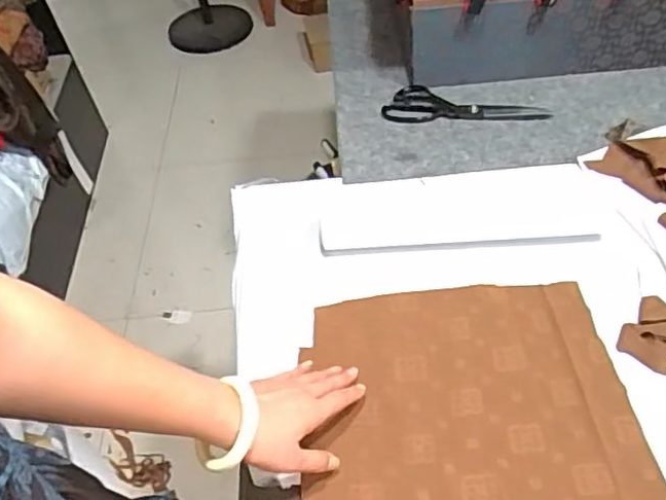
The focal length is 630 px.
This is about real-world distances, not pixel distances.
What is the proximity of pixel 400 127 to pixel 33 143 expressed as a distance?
0.97 m

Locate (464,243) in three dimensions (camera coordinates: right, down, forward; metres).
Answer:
(0.174, -0.009, 0.823)

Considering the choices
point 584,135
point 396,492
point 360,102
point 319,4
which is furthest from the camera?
point 319,4

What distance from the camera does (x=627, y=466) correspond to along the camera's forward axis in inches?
24.00

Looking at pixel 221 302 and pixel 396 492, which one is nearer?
pixel 396 492

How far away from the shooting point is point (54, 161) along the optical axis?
1658mm

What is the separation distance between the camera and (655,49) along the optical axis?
39.47 inches

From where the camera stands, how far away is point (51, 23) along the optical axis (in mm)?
1964

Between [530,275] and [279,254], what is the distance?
326 mm

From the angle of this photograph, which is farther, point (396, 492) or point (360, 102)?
point (360, 102)

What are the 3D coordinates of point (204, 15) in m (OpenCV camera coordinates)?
(-0.520, -0.946, 2.572)

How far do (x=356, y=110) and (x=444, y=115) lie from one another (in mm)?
143

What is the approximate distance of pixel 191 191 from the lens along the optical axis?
7.033 ft

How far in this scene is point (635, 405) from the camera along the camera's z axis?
26.00 inches

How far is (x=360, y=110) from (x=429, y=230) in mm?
277

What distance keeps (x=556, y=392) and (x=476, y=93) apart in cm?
53.8

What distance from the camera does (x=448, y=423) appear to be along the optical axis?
66.1 centimetres

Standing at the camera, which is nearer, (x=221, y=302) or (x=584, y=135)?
(x=584, y=135)

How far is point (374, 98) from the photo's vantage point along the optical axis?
40.61 inches

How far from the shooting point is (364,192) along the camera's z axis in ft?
2.97

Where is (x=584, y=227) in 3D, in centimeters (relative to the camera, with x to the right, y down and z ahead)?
(33.1, -2.9, 81.0)

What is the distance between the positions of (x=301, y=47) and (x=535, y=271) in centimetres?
198.5

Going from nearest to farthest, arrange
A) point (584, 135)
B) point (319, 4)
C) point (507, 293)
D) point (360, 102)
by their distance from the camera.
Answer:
1. point (507, 293)
2. point (584, 135)
3. point (360, 102)
4. point (319, 4)
